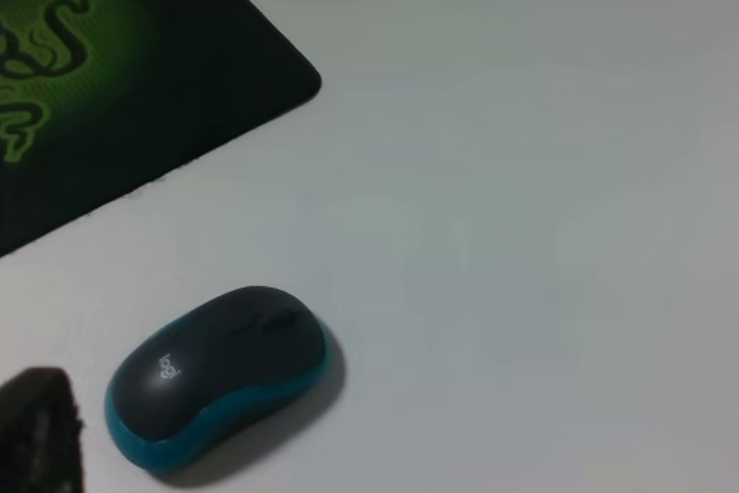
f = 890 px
**Question:** How wide is the mouse @ (215, 379) from the gripper's point of view? Tell me briefly.
**Answer:** Maybe 2.2 inches.

**Question:** From end to end, how long is the mouse @ (215, 379)? Tell me briefly.
**Answer:** Probably 3.8 inches.

